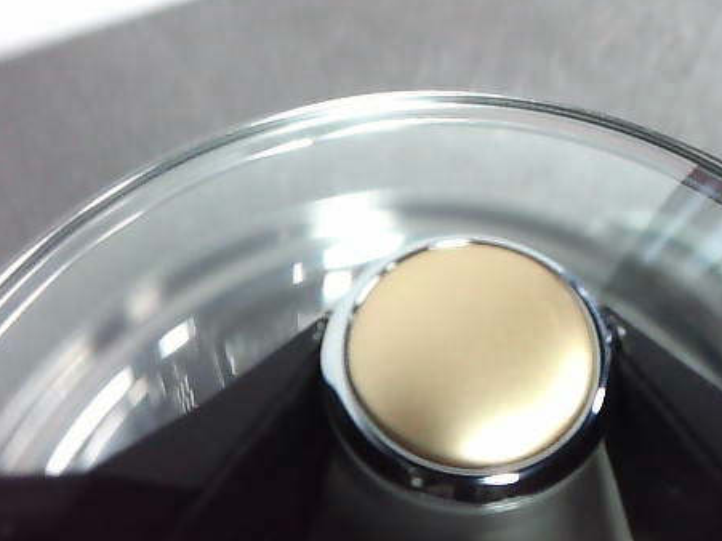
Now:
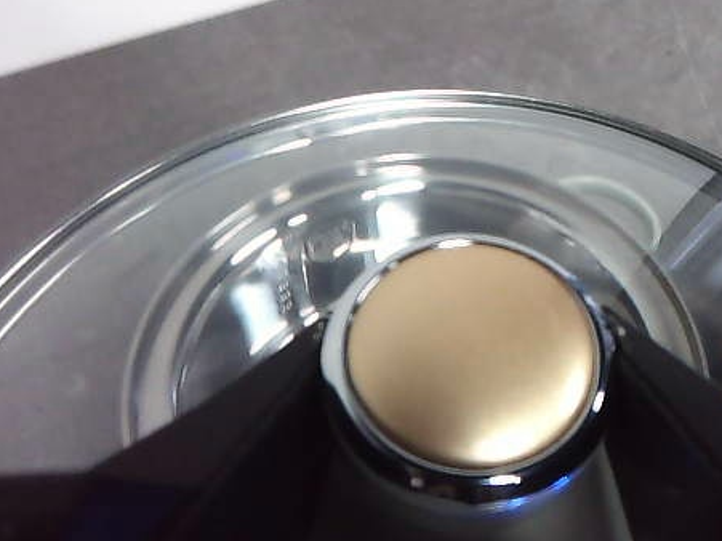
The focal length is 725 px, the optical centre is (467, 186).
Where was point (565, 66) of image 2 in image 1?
[555, 63]
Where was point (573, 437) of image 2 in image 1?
moved
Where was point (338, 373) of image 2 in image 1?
moved
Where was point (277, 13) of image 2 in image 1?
[199, 11]
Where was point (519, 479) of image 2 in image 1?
moved
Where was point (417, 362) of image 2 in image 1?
moved
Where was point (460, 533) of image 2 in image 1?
moved
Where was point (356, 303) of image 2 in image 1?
moved
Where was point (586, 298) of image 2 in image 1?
moved
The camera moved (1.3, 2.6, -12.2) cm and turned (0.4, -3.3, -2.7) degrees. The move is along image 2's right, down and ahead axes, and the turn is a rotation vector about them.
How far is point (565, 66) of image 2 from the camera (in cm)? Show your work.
Match in image 1: (555, 63)
Lens distortion: small
Corrected for the turn = (555, 63) rotated by (-0.4, 3.3, 2.7) degrees = (603, 72)
Shift in x = 603 − 565 = 38 px
Pixels from centre = 603 − 467 = 136 px
Depth = (focal length × move right − pixels from centre × move ahead) ÷ shift = (725 × 1.3 − 136 × (-12.2)) ÷ 38 = (942.5 − (-1659.2)) ÷ 38 = 2601.7 ÷ 38 = 68.5 cm
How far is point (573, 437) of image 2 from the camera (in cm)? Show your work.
Match in image 1: it moved, so can't triangulate
Depth ≈ 9.4 cm
